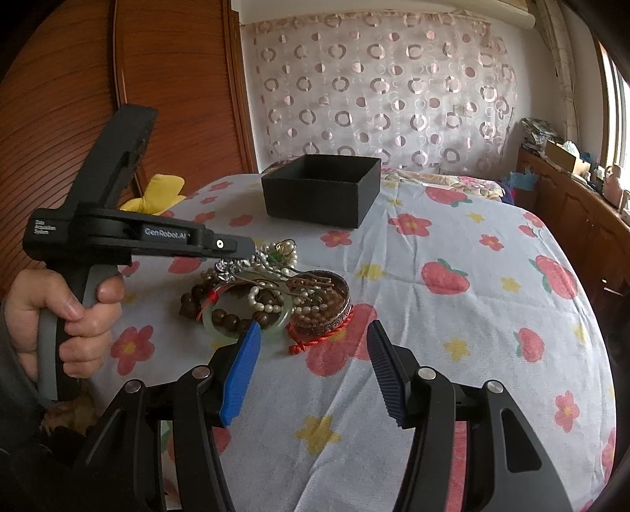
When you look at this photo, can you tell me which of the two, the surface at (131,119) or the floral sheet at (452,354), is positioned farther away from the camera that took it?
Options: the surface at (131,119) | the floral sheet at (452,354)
the floral sheet at (452,354)
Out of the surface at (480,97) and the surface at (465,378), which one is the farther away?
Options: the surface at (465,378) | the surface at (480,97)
the surface at (480,97)
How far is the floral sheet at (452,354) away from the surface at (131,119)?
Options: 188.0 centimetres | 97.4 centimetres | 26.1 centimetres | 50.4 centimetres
26.1 centimetres
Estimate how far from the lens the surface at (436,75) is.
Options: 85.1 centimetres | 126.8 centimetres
126.8 centimetres
